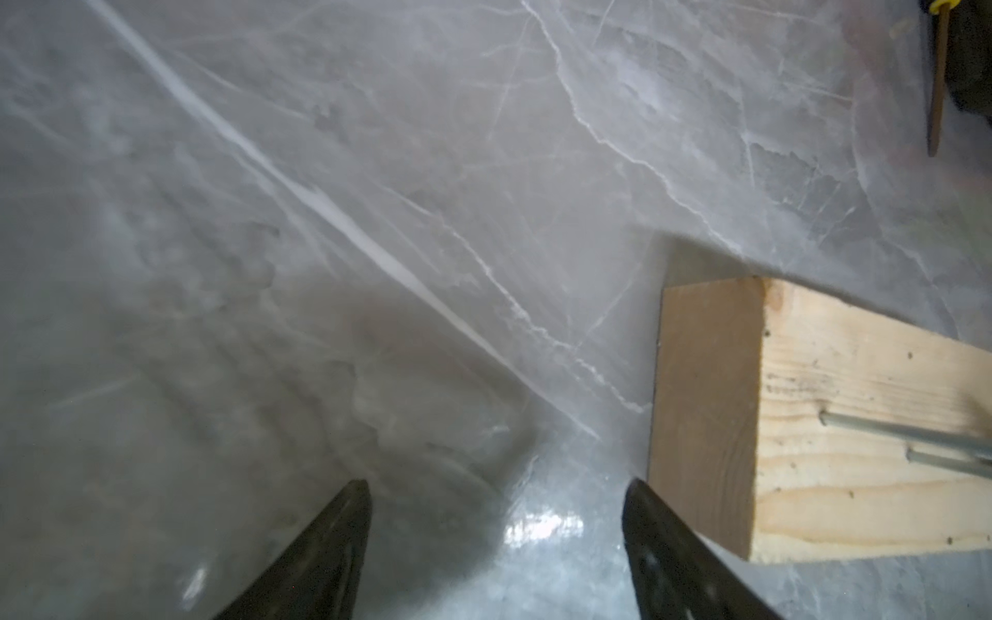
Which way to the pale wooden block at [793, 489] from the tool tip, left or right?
It's right for the pale wooden block at [793, 489].
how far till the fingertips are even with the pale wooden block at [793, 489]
Looks like 0.7 centimeters.
